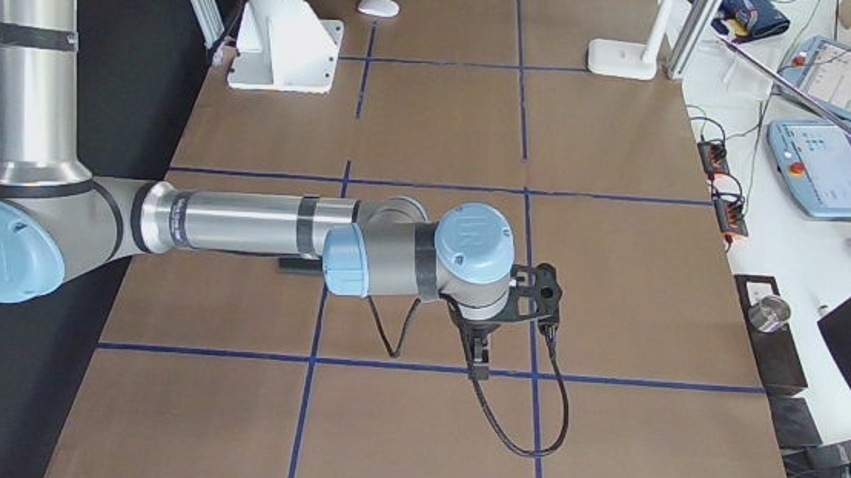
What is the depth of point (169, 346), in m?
1.04
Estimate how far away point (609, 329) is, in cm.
105.8
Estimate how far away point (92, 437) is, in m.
0.95
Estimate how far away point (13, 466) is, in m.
0.99
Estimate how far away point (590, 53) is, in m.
1.48
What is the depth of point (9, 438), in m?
0.98
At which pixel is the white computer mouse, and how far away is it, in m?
(377, 6), 1.578 m
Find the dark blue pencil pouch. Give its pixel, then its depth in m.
(745, 11), 1.720 m
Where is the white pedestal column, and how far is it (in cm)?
(283, 43), 137.8 cm
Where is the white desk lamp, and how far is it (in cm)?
(610, 57), 145.6 cm
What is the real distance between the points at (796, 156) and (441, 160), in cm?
88.5
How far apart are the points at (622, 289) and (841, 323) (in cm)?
35.3
